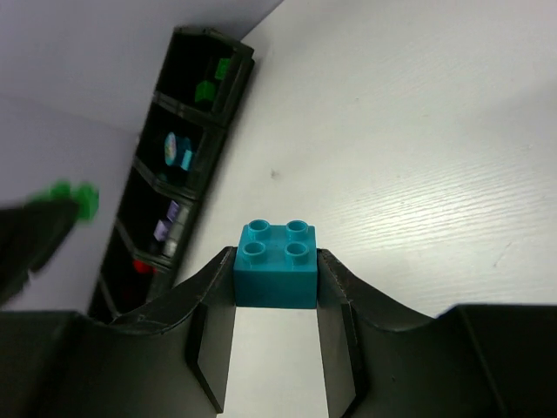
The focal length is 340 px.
the teal four-stud brick at column 275, row 264 depth - 0.128 meters
range to pixel column 176, row 367 - 0.062 meters
3D distance between pixel column 437, row 74 and the teal four-stud brick at column 275, row 264 - 0.271 meters
dist pixel column 176, row 367 to pixel column 370, row 394 - 0.037 meters
pixel column 258, row 213 depth estimate - 0.465 meters
deeper object, pixel column 437, row 74 vs pixel column 370, row 394 - Pixel column 437, row 74
depth reading for pixel column 98, row 185 - 0.800 meters
pixel column 486, row 248 distance from viewpoint - 0.258 meters
